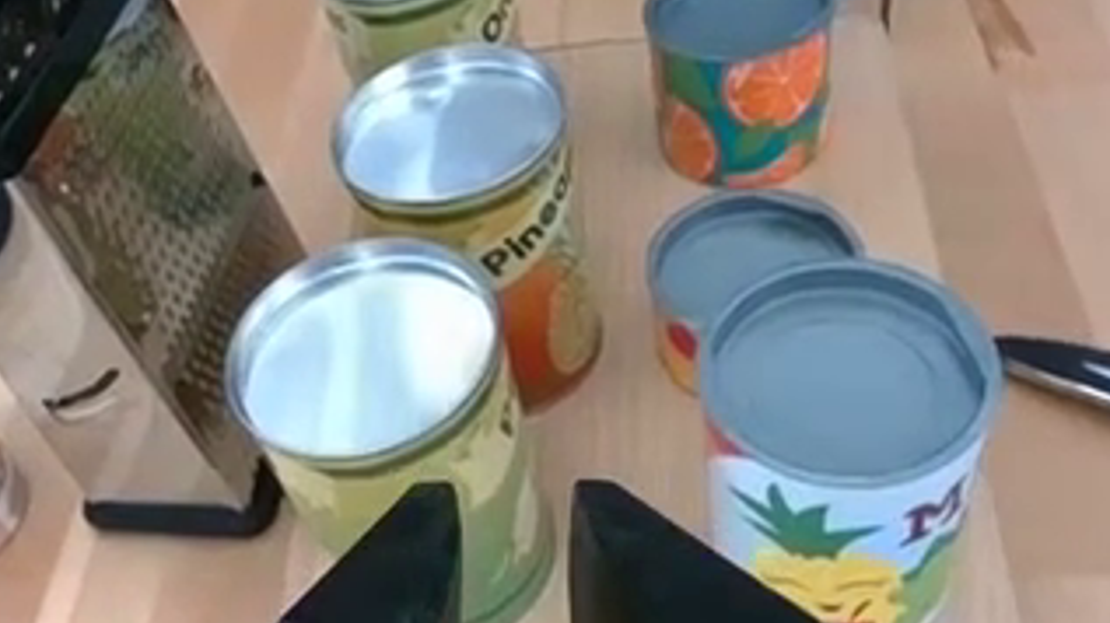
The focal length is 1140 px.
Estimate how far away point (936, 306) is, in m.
0.260
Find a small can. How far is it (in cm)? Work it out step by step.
Position in the image: (372, 397)
Edges: (281, 475), (519, 416)
Size in the image = sqrt((519 - 281)^2 + (475 - 416)^2) = 245 px
True size ≈ 5.9 cm
Distance = focal length * true size / size in the image = 1140 * 5.9 / 245 = 27.5 cm
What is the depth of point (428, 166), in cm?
31.2
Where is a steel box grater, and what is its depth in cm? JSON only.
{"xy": [22, 92], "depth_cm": 30.5}
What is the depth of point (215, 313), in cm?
40.5
